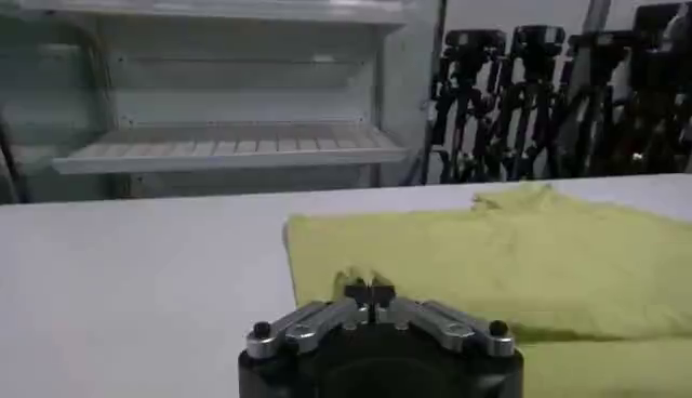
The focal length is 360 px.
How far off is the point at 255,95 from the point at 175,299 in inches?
41.18

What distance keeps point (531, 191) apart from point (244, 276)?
18.23 inches

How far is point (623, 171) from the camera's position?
1205mm

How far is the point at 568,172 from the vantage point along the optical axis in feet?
4.602

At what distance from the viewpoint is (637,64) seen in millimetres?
1341

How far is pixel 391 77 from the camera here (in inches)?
44.56

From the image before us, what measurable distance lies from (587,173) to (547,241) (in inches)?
40.39

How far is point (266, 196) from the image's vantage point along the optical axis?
52.8cm

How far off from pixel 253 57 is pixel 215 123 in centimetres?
26.0

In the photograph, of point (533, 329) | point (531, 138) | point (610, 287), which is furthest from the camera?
point (531, 138)

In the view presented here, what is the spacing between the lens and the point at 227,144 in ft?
3.370

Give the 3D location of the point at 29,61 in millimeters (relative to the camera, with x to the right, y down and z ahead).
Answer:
(-791, -355, 885)

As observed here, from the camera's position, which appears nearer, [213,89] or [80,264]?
[80,264]

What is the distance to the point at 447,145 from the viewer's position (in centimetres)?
123.3

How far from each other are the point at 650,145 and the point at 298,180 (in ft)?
4.185

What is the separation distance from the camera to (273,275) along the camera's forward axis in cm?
34.8

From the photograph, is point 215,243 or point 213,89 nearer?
point 215,243

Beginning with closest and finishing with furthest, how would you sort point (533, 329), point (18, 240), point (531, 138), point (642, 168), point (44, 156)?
point (533, 329)
point (18, 240)
point (44, 156)
point (642, 168)
point (531, 138)

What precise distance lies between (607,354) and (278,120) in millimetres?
1187

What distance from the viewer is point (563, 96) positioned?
4.565 feet

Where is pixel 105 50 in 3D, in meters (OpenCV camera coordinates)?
(-0.750, -0.475, 1.098)

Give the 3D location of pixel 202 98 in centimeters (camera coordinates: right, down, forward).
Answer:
(-48.9, -35.4, 120.6)
